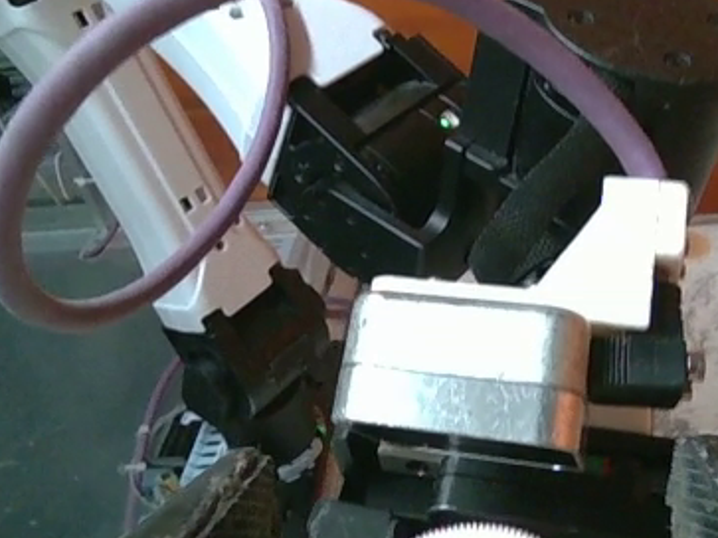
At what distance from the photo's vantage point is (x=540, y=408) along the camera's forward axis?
4.75 inches

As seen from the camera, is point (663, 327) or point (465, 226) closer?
point (663, 327)

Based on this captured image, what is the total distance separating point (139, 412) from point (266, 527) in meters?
0.553

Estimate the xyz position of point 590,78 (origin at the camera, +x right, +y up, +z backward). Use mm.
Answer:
(47, 39, -151)

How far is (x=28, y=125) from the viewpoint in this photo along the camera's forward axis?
0.434 feet

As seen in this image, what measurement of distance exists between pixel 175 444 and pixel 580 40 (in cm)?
48.4

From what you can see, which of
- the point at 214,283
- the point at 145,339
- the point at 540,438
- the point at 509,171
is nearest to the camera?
the point at 540,438

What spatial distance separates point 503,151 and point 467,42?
478 millimetres

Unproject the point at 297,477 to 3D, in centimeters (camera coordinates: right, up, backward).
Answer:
(-3.9, -13.8, -53.0)

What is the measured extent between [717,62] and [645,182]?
0.054 meters

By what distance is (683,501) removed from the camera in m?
0.088

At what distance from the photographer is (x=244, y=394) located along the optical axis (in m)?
0.461

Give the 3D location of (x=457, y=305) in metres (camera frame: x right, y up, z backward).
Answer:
(0.017, -0.006, -0.130)

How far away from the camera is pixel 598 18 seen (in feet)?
0.591

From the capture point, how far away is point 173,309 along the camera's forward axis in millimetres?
440

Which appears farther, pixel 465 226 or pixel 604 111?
pixel 465 226

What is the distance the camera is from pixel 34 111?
131 millimetres

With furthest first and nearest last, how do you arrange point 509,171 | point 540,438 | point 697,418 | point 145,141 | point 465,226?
point 697,418, point 145,141, point 465,226, point 509,171, point 540,438

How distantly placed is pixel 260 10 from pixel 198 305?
0.200 metres

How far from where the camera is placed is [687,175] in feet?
0.601

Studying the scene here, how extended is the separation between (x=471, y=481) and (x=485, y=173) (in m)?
0.097

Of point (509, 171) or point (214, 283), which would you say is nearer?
point (509, 171)

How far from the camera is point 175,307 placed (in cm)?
43.9
